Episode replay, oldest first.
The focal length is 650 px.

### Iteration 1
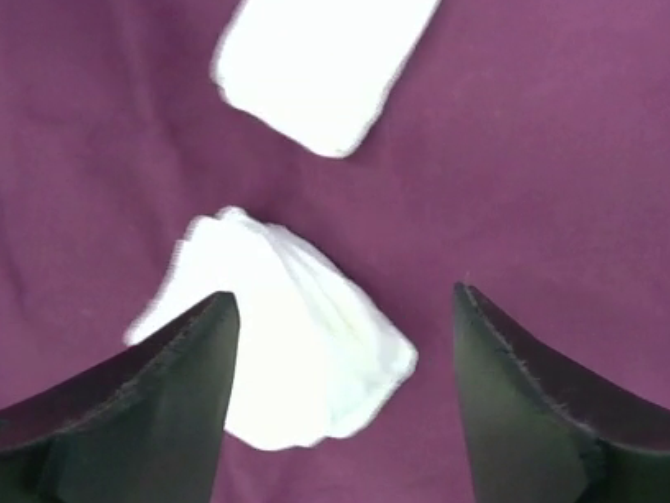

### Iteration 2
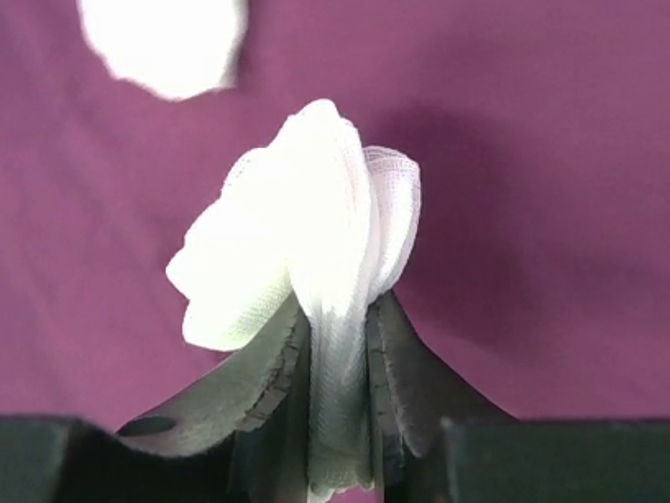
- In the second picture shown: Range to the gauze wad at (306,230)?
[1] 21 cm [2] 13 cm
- 2

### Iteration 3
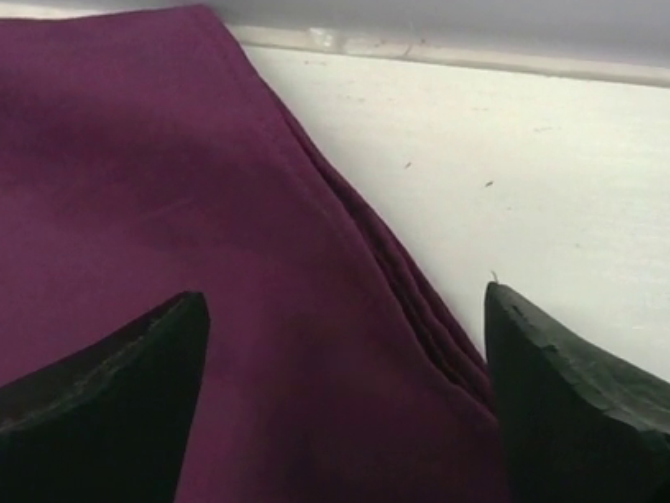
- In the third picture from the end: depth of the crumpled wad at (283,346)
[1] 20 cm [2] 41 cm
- 1
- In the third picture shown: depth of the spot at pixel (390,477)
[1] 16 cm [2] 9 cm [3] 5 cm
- 1

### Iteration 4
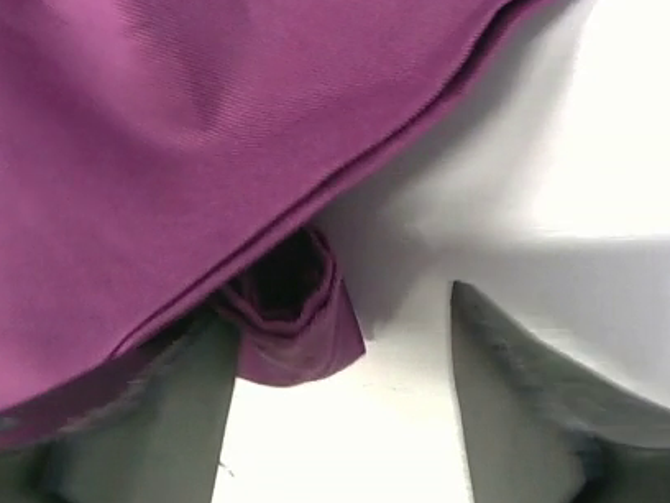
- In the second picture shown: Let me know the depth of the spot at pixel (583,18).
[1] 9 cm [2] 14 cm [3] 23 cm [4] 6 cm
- 2
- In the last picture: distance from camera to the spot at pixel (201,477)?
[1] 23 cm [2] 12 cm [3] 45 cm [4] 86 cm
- 2
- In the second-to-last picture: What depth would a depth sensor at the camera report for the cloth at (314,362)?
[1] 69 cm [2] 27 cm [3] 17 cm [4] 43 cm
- 3
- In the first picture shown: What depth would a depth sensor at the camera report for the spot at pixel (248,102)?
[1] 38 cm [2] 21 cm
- 2
